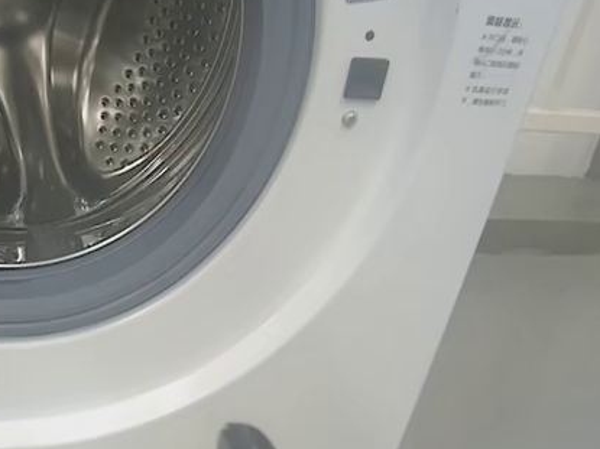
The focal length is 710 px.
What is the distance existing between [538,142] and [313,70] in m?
1.442

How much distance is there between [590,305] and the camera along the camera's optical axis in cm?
137.8

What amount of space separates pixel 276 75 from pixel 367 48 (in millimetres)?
51

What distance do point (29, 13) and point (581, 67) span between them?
1.271 metres

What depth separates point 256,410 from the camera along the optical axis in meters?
0.475

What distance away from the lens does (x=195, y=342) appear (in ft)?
1.498

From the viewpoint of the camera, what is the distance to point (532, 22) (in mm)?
442

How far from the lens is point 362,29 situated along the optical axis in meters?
0.419

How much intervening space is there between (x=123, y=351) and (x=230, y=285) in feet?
0.265

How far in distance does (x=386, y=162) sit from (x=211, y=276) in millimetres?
120

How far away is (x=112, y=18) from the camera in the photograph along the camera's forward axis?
26.78 inches

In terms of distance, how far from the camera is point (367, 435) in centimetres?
52.4

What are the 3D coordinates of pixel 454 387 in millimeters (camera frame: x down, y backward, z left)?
(225, -1026, -206)

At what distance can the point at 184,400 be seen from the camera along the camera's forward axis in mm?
454

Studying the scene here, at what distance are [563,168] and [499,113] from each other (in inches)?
58.03

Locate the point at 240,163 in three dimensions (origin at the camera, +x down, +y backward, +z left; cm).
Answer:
(-3.4, -42.2, 3.5)

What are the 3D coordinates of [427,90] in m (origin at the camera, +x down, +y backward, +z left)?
(-0.070, -0.439, -0.064)

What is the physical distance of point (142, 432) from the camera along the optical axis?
1.481 ft
